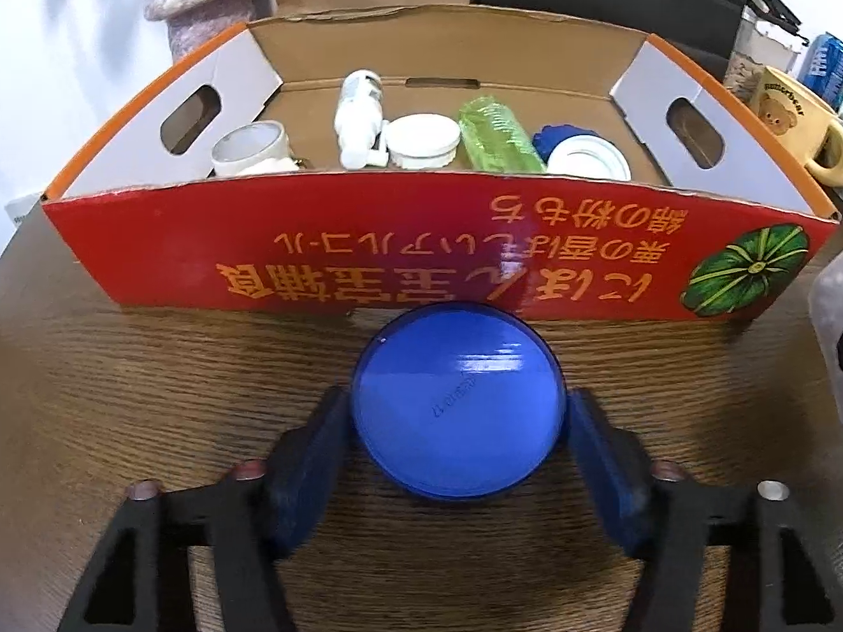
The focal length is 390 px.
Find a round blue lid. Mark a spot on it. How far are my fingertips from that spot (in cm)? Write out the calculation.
Where the fingertips would meet: at (456, 391), depth ≈ 13.1 cm
Round blue lid: at (459, 405), depth ≈ 11.2 cm
Ahead = object depth - fingertip depth = 11.2 - 13.1 = -1.9 cm
Right of the fingertips ≈ 0.1 cm
Down from the fingertips ≈ -0.1 cm
Straight-line distance = √(ahead² + right² + down²) = √((-1.9)² + 0.1² + (-0.1)²) = 1.9 cm
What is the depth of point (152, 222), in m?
0.098
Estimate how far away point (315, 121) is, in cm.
23.9
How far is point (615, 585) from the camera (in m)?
0.089
